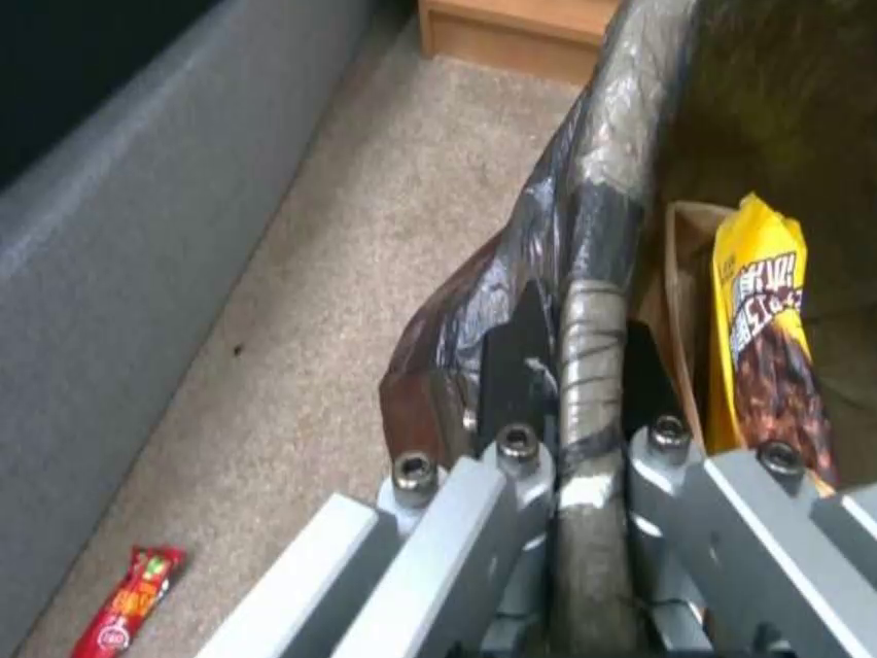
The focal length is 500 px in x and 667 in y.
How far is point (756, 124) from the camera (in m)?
0.204
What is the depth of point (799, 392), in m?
0.205
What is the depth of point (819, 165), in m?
0.216
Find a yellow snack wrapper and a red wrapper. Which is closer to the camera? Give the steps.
Yellow snack wrapper: pixel (767, 400), depth ≈ 20.5 cm
Red wrapper: pixel (118, 621), depth ≈ 35.1 cm
Compare the depths: 20.5 < 35.1
Closer: yellow snack wrapper
